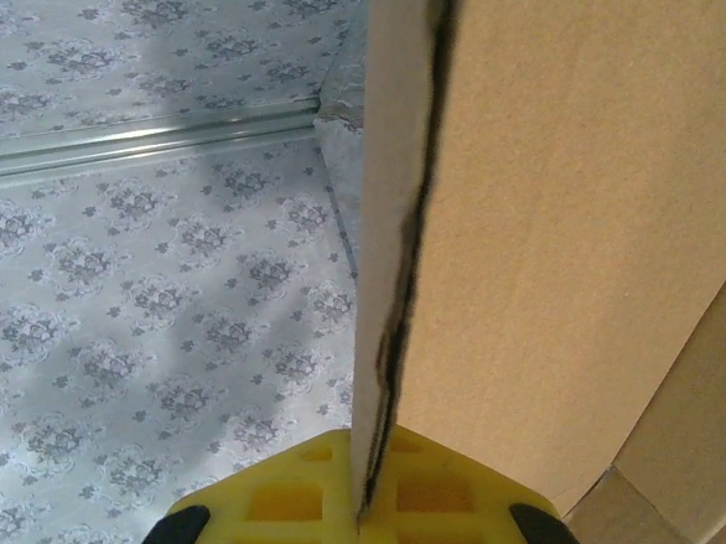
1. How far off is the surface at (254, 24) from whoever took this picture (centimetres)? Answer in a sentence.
The surface at (254, 24) is at a depth of 42.2 cm.
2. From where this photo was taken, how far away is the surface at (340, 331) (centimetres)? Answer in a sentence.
The range from the camera to the surface at (340, 331) is 60.0 cm.
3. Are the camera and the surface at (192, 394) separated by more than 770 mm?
No.
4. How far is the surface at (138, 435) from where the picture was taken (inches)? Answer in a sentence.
From the lens, the surface at (138, 435) is about 20.1 in away.
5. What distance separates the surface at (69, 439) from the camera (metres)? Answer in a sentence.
Looking through the camera, the surface at (69, 439) is about 0.490 m away.
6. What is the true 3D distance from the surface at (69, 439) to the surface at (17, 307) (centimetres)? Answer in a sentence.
As the crow flies, the surface at (69, 439) to the surface at (17, 307) is 14.7 cm.
